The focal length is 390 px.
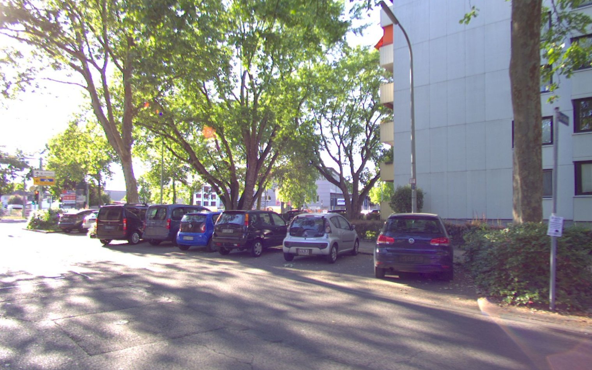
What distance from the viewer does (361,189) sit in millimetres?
45708

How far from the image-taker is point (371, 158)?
49052mm

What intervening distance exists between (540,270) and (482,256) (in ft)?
9.45

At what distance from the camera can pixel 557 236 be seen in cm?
630

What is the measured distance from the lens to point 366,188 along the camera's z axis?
1760 inches

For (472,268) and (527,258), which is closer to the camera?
(527,258)

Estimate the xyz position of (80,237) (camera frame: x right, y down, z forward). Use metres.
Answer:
(-12.55, 2.98, 22.93)

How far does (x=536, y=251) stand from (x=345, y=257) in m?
6.65

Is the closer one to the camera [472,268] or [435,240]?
[435,240]

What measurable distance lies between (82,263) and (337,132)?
1554 inches

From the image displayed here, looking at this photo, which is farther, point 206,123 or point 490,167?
point 206,123

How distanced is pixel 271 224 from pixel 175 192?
198 ft

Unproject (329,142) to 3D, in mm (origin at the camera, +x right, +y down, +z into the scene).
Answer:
(3671, -4549, 42699)

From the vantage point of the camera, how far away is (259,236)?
13290 mm

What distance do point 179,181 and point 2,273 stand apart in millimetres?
48965

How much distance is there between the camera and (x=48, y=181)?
34797 mm

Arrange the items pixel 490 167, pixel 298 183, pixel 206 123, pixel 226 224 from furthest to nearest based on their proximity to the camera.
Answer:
pixel 298 183, pixel 206 123, pixel 490 167, pixel 226 224

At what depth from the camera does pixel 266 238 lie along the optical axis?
13.2 meters

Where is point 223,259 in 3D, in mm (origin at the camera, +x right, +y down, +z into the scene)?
(-2314, 2313, 12501)

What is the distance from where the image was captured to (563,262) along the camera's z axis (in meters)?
6.65

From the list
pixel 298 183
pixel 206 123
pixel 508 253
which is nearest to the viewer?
pixel 508 253

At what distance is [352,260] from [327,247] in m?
1.14

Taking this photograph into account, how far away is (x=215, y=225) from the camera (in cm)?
1344
